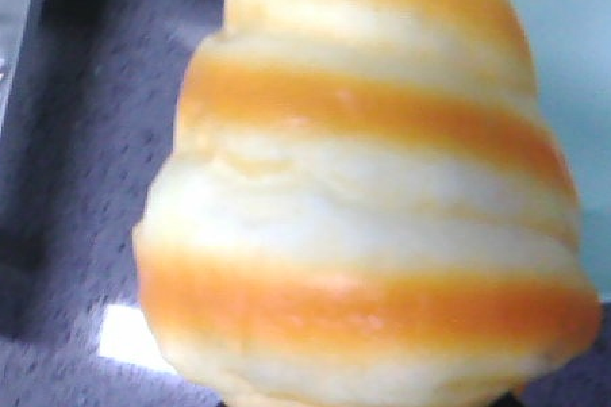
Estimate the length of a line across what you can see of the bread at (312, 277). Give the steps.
True size ≈ 6.5 cm
Endpoints: (153, 330), (575, 191)
Apparent size = √((575 − 153)² + (330 − 191)²) = 444 px
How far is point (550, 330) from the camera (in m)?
0.09
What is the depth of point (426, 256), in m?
0.08
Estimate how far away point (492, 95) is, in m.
0.09
